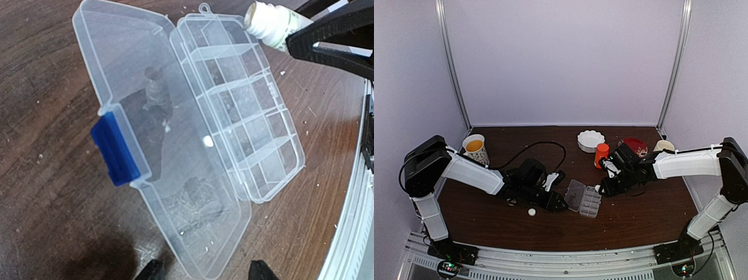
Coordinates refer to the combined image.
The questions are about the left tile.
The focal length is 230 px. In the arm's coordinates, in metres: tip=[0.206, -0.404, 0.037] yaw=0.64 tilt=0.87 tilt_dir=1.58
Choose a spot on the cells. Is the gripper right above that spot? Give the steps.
Cells: pixel (243, 112)
Spot straight below the gripper: (181, 261)
Gap right in the picture ≈ 0.043 m
Gap up in the picture ≈ 0.094 m
Picture right, in the arm's axes = (cos(yaw), sin(yaw)) = (cos(0.64), sin(0.64)) = (0.802, 0.597)
Picture up, in the arm's axes = (-sin(yaw), cos(yaw)) = (-0.597, 0.802)
Move = gap right × picture right + gap up × picture up = 0.043 × (0.802, 0.597) + 0.094 × (-0.597, 0.802) = (-0.022, 0.101) m
Target = tip + move = (0.206, -0.404) + (-0.022, 0.101) = (0.184, -0.303) m
Length of the move = √((-0.022)² + 0.101²) = 0.103 m
Lined up (within 0.02 m)? 0.103 ≥ 0.02, so no
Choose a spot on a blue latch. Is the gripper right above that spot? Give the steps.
Blue latch: pixel (115, 150)
Spot straight below the gripper: (181, 261)
Gap right in the picture ≈ -0.045 m
Gap up in the picture ≈ 0.047 m
Picture right, in the arm's axes = (cos(yaw), sin(yaw)) = (cos(0.64), sin(0.64)) = (0.802, 0.597)
Picture up, in the arm's axes = (-sin(yaw), cos(yaw)) = (-0.597, 0.802)
Move = gap right × picture right + gap up × picture up = -0.045 × (0.802, 0.597) + 0.047 × (-0.597, 0.802) = (-0.064, 0.011) m
Target = tip + move = (0.206, -0.404) + (-0.064, 0.011) = (0.142, -0.393) m
Length of the move = √((-0.064)² + 0.011²) = 0.065 m
Lined up (within 0.02 m)? 0.065 ≥ 0.02, so no
